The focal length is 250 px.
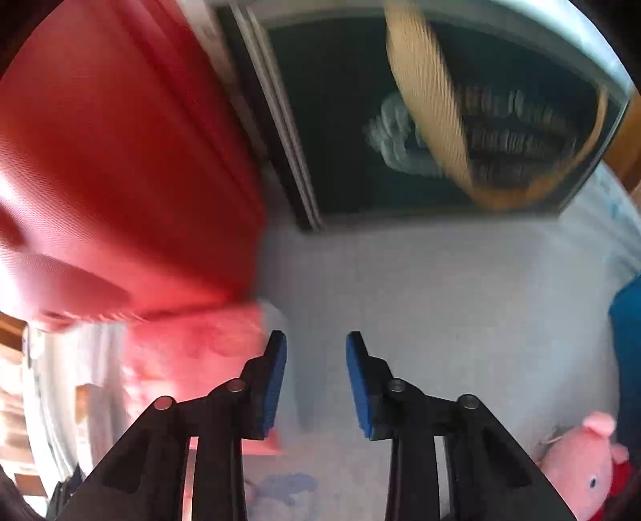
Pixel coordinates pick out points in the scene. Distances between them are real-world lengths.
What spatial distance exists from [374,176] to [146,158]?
0.147m

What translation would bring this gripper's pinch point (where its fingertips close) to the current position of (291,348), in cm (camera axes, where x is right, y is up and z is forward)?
(-1.6, -1.1, 2.1)

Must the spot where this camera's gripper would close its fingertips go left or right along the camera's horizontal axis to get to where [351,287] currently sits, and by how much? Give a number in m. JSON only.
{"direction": "right", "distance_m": 0.022}

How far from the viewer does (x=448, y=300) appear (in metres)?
0.143

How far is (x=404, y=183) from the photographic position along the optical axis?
0.167 meters

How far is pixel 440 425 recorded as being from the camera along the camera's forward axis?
61 millimetres

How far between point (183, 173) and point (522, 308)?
0.220m

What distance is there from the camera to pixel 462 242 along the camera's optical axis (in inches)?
6.09

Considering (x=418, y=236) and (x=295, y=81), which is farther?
(x=418, y=236)

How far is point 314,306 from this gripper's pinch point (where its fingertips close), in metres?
0.032

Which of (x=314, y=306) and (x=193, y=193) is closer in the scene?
(x=193, y=193)

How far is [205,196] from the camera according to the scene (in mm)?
114

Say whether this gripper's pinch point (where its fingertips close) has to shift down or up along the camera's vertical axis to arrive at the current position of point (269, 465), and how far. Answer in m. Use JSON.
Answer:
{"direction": "down", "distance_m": 0.086}

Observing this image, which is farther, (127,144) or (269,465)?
(269,465)

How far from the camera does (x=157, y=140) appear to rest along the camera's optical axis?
7.4 centimetres

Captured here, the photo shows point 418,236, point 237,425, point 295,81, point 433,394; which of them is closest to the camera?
point 237,425

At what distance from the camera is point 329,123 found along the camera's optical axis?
0.130m

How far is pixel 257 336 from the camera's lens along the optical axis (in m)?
0.110

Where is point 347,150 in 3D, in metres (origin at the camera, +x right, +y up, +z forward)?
(0.021, 0.082, 0.151)

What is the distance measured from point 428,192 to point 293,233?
4.20 inches

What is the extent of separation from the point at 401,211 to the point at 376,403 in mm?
141

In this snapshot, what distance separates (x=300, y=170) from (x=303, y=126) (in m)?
0.039

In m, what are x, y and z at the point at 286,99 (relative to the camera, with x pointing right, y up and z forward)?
(-0.016, 0.098, 0.114)

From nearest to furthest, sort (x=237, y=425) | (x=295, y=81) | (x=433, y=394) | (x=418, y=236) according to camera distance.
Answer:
(x=237, y=425) → (x=295, y=81) → (x=433, y=394) → (x=418, y=236)

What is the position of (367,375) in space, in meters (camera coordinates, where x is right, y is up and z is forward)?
(0.019, -0.037, 0.083)

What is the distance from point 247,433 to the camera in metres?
0.062

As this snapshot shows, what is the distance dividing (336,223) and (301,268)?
0.042 metres
